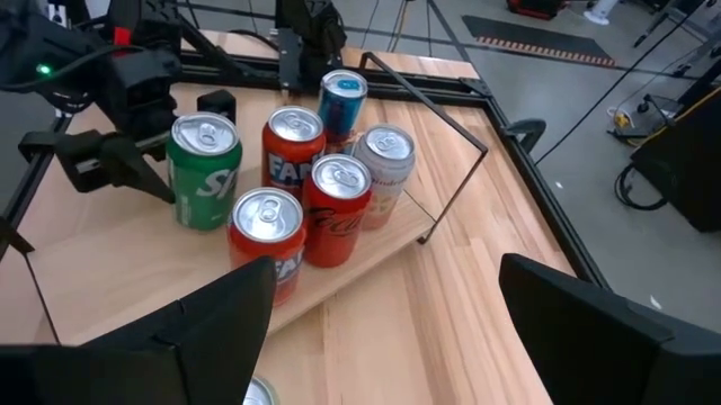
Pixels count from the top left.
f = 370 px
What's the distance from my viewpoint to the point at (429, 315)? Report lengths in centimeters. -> ~45.0 cm
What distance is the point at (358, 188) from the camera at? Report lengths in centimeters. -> ~33.3 cm
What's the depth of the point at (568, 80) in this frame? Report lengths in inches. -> ~116.2 in
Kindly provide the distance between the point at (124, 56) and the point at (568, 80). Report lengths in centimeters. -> ~336.0 cm
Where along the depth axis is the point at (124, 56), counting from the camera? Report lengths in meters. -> ~0.364 m
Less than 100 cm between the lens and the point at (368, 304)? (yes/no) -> yes
